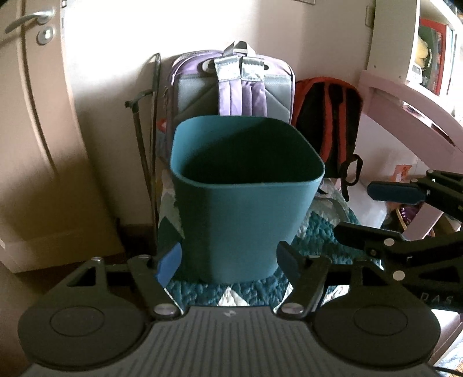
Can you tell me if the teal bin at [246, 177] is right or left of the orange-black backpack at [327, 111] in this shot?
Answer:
Left.
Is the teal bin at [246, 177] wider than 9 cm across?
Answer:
Yes.
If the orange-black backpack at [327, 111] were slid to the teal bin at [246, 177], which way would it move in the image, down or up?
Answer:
Down.
